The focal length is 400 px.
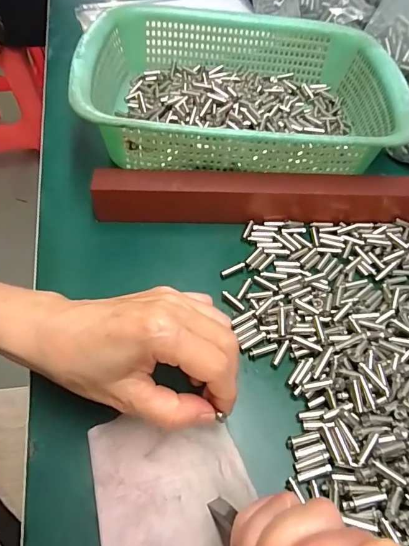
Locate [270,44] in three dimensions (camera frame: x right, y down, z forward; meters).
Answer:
(0.076, -0.263, 0.448)

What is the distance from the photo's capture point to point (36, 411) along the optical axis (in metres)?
0.249

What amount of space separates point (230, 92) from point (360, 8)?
222mm

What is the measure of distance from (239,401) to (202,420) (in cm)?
4.9

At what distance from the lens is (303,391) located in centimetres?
26.2

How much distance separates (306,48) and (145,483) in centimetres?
45.9

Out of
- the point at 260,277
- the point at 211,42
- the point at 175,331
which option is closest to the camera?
the point at 175,331

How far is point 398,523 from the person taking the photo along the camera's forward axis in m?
0.215

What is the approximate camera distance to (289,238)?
0.341 meters

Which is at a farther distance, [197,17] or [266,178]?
[197,17]

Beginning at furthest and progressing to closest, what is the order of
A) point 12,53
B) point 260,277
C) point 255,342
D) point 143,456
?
1. point 12,53
2. point 260,277
3. point 255,342
4. point 143,456

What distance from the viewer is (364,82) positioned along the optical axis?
16.20 inches

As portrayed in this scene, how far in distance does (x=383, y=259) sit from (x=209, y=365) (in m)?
0.202

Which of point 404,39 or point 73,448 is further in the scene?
point 404,39

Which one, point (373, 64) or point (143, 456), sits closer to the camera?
point (143, 456)

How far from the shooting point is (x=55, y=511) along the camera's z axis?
22.6cm

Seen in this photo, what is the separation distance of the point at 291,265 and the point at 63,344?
0.614 feet

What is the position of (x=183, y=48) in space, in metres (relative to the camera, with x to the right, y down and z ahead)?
(-0.025, -0.258, 0.451)

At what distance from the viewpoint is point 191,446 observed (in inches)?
9.57

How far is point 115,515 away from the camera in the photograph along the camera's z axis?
222 mm

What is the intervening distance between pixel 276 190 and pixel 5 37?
3.772 feet

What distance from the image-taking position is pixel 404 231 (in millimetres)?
352

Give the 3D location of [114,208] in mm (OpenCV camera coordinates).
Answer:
(-75, -54, 333)
